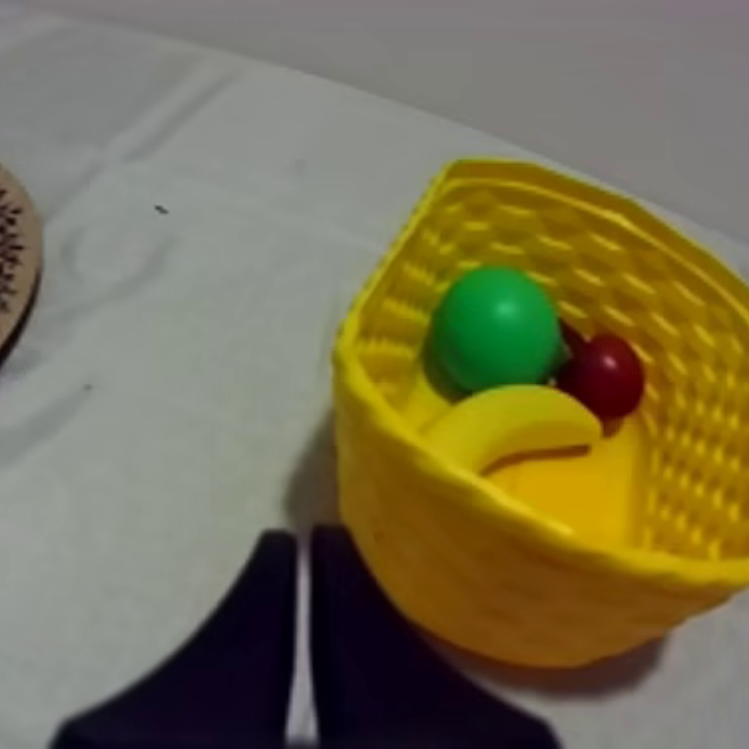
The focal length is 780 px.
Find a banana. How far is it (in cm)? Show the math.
Location: (510, 427)
Edge pixels: (502, 386), (519, 454)
Span in pixels = sqrt((519 - 502)**2 + (454 - 386)**2) = 70 px
Physical span ~ 3.3 cm
Depth = focal length * physical span / span in pixels = 780 * 3.3 / 70 = 36.8 cm
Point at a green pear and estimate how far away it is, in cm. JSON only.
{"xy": [497, 329], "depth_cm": 35.2}
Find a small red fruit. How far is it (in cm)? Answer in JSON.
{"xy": [604, 375], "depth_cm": 37.1}
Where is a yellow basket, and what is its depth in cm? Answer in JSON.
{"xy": [580, 580], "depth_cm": 21.3}
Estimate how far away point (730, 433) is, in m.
0.32
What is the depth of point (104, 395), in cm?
33.9
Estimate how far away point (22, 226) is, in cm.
39.1
